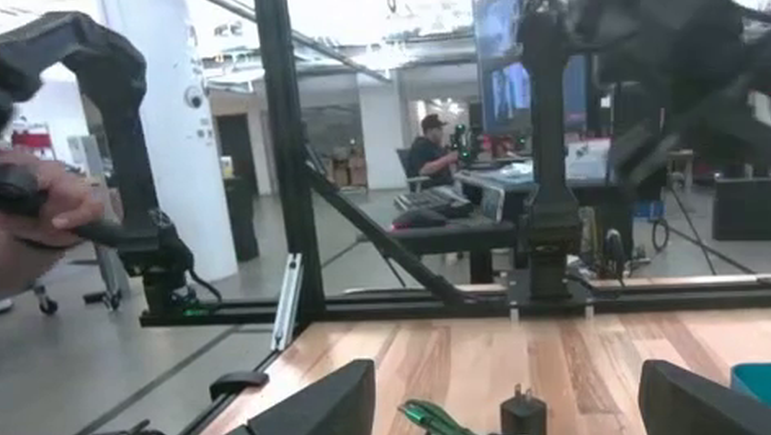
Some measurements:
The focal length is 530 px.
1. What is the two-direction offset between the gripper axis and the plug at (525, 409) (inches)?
1.7 in to the right, 7.5 in down
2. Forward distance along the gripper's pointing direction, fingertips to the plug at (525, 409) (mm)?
about 279 mm
